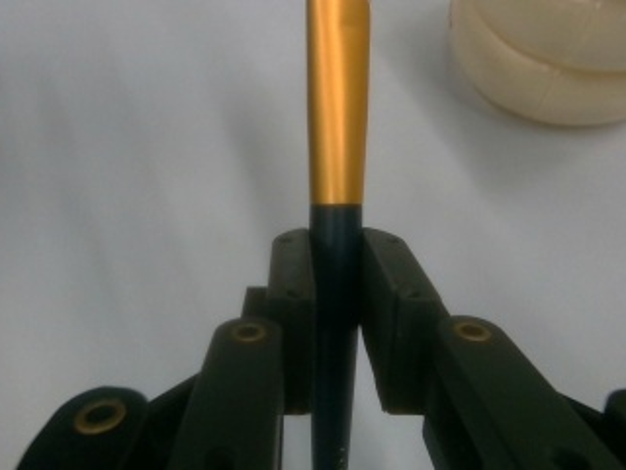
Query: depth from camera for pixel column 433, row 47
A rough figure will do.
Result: 214 mm
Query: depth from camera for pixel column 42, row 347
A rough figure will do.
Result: 180 mm
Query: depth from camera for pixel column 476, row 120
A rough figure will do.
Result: 197 mm
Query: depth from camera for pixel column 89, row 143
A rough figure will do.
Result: 215 mm
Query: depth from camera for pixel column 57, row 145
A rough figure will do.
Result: 217 mm
